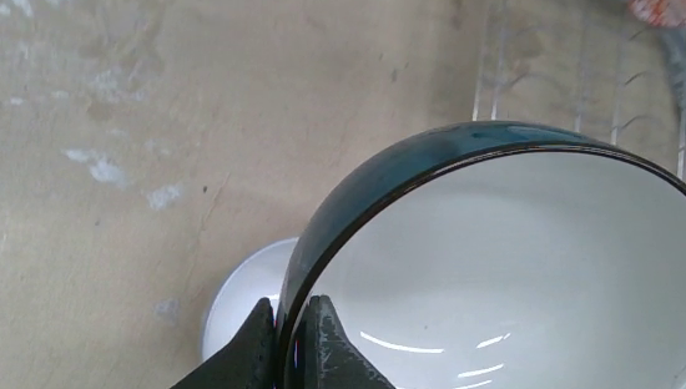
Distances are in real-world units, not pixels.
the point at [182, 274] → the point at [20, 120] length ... 0.13 metres
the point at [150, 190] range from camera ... 0.32 metres
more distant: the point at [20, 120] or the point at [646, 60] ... the point at [646, 60]
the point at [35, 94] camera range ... 0.30 metres
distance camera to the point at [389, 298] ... 0.17 metres
